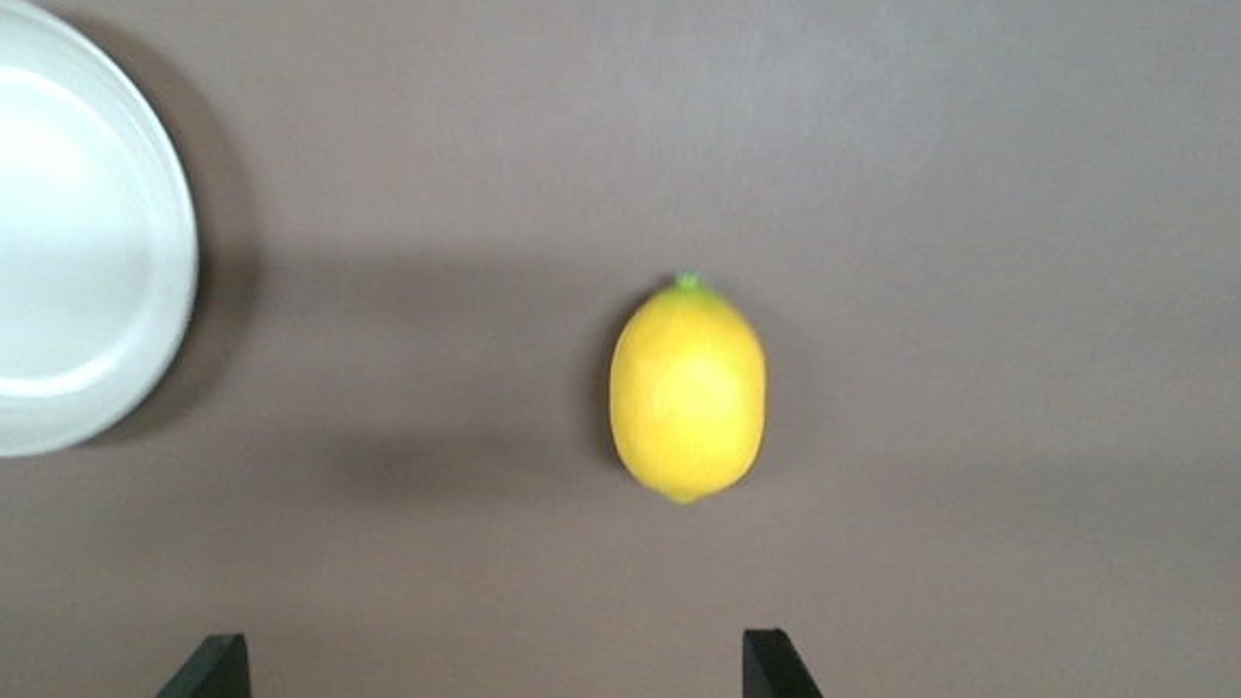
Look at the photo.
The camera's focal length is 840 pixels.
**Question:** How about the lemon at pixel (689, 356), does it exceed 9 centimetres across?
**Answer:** no

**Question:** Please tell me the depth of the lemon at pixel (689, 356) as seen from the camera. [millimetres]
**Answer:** Estimated at 311 millimetres.

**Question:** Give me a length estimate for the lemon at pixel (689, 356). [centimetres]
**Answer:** It's 9.1 centimetres long.

